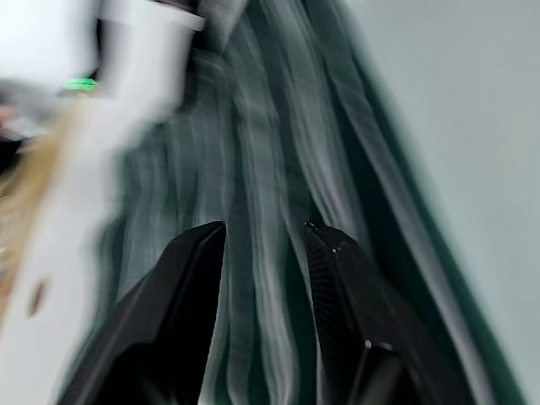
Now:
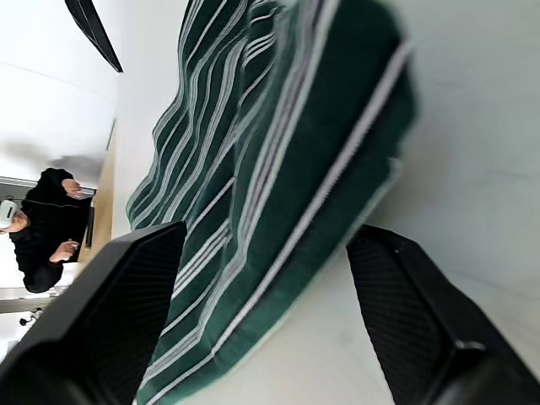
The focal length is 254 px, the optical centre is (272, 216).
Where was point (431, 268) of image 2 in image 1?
on the gripper
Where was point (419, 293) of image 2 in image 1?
on the gripper
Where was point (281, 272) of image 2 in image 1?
moved
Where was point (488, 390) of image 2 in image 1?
on the gripper
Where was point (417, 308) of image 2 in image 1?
on the gripper
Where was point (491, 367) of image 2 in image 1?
on the gripper
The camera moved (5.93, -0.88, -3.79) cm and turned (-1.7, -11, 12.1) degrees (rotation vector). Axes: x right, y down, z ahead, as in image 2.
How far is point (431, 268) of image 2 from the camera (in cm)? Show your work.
In image 1: it moves with the camera, so can't triangulate
Estimated depth ≈ 6.2 cm
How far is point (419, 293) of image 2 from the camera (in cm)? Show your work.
In image 1: it moves with the camera, so can't triangulate
Estimated depth ≈ 5.7 cm
